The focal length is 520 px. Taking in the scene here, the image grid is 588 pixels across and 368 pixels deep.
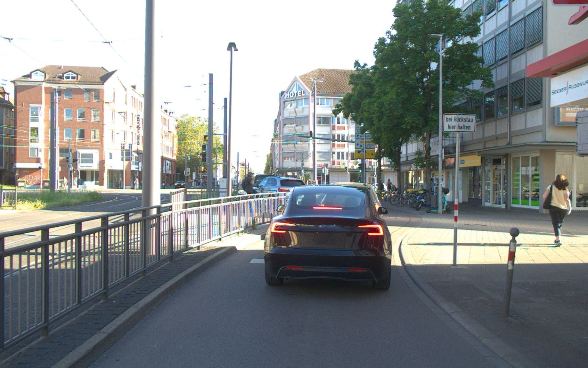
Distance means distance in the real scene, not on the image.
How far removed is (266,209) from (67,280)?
10313 millimetres

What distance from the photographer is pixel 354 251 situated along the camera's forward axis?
693 cm

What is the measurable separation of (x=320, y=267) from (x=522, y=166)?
24533mm

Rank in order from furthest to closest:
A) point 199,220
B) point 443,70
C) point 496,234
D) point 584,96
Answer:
point 443,70 → point 496,234 → point 199,220 → point 584,96

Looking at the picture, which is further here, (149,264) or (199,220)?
(199,220)

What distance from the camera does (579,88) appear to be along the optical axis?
8.54 meters

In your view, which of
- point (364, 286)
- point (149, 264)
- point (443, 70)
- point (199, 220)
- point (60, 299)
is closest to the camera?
point (60, 299)

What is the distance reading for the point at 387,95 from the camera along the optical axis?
30086 mm

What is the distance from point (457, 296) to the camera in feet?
22.6

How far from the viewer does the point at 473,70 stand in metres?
29.1

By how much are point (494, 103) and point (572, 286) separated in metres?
25.8

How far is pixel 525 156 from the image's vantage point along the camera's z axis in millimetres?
29282

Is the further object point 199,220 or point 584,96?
point 199,220

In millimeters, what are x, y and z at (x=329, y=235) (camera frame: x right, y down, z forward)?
(469, 645, 6852)

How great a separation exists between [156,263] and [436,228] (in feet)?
36.9

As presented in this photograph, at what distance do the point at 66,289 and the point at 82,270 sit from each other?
0.34 m

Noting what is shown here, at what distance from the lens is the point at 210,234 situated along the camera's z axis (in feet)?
35.6

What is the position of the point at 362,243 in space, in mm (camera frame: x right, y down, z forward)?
(902, 750, 6865)

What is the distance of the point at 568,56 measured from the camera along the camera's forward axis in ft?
27.4

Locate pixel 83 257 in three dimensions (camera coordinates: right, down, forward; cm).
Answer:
(-217, 72, 534)

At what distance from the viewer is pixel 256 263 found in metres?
9.46

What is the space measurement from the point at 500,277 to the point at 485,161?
2622 cm

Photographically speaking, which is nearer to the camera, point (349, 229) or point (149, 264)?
point (349, 229)
